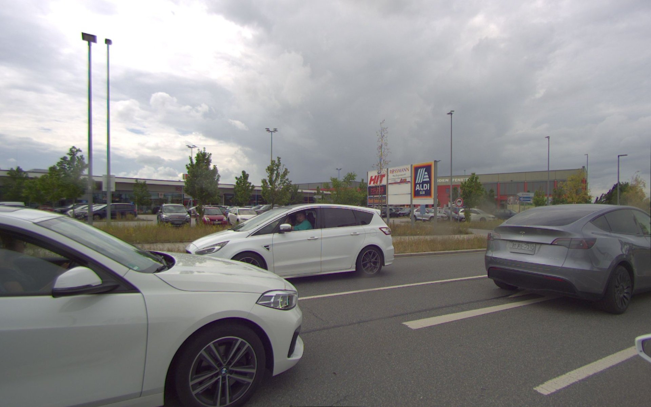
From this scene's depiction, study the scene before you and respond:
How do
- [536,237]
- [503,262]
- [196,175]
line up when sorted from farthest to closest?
[196,175], [503,262], [536,237]

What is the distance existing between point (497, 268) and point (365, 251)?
279 cm

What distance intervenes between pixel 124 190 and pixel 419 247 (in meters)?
67.5

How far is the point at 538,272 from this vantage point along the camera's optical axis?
4960 mm

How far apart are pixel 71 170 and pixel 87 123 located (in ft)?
75.6

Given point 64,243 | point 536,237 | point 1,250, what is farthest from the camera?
point 536,237

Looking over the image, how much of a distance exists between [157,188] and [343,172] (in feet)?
204

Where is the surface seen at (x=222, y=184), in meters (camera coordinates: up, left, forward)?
(4.66, 24.12, 76.41)

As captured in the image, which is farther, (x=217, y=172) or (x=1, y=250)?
(x=217, y=172)

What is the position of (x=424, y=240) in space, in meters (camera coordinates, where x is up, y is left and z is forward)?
(-1.39, -3.98, 13.83)

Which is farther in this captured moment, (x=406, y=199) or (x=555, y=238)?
(x=406, y=199)

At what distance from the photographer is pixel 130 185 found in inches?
2572

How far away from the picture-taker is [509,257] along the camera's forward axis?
542 cm

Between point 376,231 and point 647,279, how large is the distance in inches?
197

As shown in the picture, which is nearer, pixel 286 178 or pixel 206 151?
pixel 206 151

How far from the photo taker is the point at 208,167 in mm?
21114

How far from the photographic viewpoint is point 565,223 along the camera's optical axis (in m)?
5.00

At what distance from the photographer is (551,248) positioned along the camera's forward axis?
5.01 meters

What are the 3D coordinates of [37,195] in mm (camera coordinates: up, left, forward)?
(1146, 32967, 37842)

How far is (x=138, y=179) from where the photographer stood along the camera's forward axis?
61342mm

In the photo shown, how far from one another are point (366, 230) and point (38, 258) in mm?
5707

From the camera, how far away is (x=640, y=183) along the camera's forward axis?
52.0 meters

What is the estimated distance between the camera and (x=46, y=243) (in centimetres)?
204
